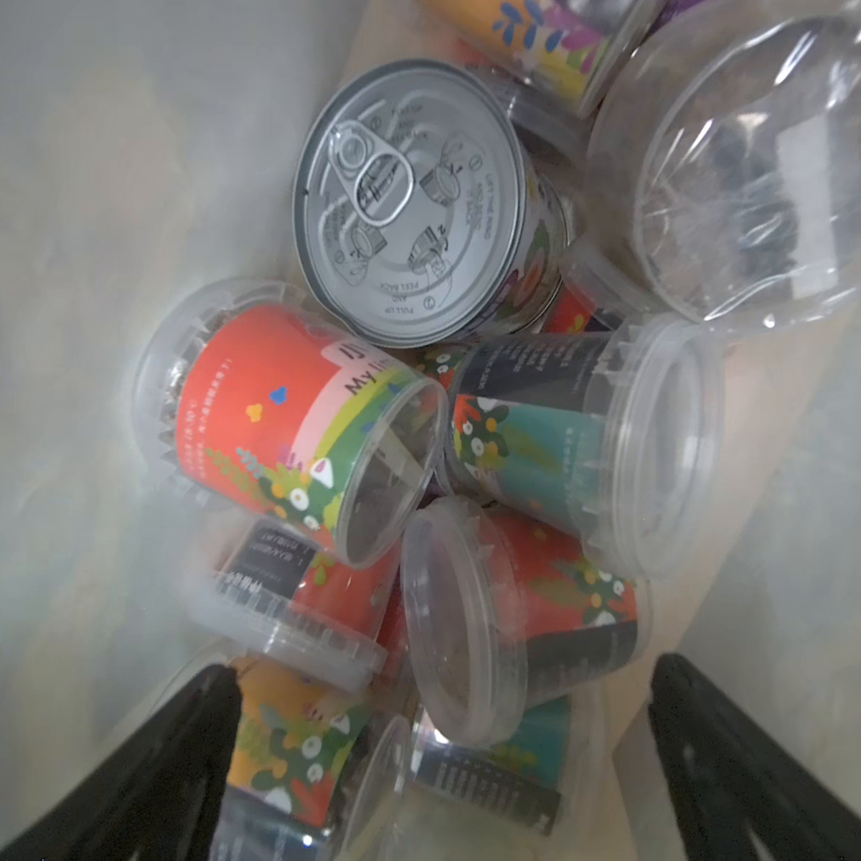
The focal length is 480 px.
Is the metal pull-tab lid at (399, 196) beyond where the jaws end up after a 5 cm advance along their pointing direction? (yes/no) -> Yes
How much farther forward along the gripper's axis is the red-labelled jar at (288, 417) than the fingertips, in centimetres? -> 5.5 cm
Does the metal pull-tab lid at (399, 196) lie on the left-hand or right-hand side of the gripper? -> Left
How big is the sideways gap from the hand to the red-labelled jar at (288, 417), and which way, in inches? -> 1.8 in left
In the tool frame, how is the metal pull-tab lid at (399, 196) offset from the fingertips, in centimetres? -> 1.6 cm left, 7.8 cm up and 9.6 cm forward
